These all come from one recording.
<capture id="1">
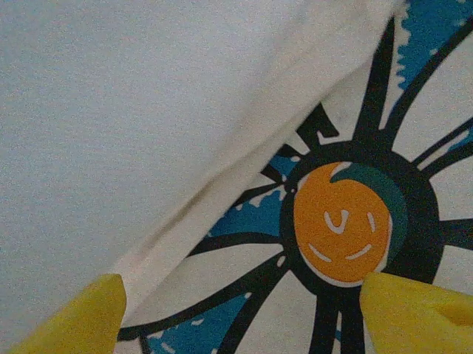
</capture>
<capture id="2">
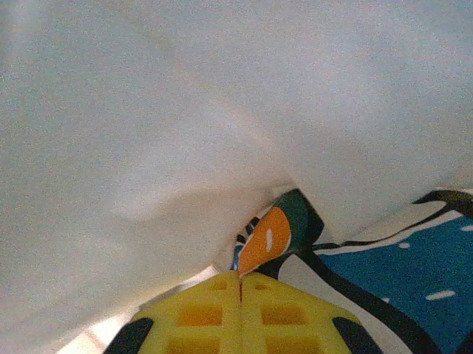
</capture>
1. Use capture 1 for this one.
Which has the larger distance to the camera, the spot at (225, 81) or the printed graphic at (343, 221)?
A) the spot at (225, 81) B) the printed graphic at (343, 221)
A) the spot at (225, 81)
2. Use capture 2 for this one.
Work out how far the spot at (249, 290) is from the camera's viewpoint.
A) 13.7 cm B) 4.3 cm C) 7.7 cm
C) 7.7 cm
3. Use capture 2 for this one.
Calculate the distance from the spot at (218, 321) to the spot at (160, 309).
1.4 cm.
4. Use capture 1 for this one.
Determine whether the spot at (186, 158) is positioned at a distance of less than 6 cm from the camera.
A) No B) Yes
A) No
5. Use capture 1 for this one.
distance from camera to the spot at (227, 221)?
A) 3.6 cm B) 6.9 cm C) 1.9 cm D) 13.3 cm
D) 13.3 cm
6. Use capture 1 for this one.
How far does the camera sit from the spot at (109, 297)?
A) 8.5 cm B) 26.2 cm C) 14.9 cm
A) 8.5 cm
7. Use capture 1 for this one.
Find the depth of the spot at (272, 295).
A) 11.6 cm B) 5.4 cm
A) 11.6 cm
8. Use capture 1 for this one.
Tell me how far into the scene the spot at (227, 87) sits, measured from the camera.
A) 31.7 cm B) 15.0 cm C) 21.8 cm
B) 15.0 cm
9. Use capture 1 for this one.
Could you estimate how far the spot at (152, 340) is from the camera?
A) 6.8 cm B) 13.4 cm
B) 13.4 cm
